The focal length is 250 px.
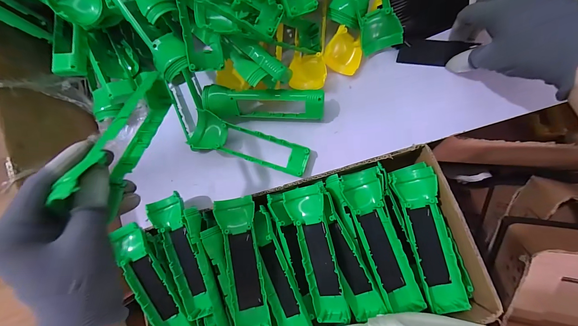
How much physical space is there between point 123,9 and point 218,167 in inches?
8.77

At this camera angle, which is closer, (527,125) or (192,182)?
(192,182)

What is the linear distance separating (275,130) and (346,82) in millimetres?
120

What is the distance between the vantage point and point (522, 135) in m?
0.445

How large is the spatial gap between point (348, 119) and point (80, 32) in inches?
15.06

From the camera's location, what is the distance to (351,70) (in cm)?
33.6

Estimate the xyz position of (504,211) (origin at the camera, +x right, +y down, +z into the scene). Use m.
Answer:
(0.388, 0.087, 0.452)

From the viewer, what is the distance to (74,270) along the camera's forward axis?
168mm

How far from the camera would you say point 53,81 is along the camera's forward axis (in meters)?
0.369

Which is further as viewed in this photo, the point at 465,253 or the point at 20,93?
the point at 20,93

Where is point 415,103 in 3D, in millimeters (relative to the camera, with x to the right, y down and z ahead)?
(170, -80, 337)

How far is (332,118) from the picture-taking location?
0.350 meters

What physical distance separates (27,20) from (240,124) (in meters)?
0.331

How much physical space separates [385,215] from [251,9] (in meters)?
0.293

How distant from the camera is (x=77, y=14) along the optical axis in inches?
11.85

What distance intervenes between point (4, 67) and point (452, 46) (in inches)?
22.43

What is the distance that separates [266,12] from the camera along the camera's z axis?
0.283 metres

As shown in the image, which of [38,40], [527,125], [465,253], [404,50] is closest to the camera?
[465,253]

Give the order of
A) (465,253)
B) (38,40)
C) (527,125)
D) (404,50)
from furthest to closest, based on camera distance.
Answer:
(527,125) → (38,40) → (404,50) → (465,253)

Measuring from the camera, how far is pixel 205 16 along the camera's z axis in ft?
0.896

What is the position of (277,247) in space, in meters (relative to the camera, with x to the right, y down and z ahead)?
(-0.015, 0.107, 0.319)

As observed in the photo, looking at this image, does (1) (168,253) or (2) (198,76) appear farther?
(2) (198,76)

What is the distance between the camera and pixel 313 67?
344mm
